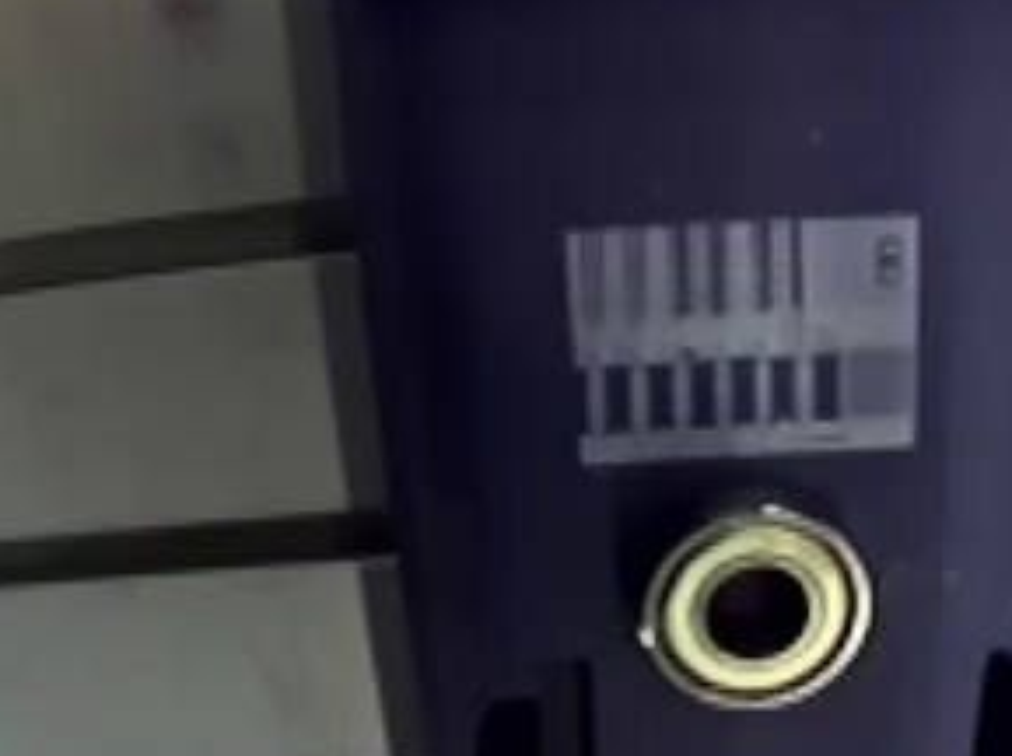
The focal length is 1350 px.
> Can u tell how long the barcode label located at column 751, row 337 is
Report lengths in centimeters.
Somewhere around 5.0 cm.
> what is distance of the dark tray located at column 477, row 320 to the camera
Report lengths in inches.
It's roughly 7.3 in from the lens.
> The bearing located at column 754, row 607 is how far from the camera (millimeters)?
I'd estimate 203 mm.
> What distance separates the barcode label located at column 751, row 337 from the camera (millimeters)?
It's 189 mm away.
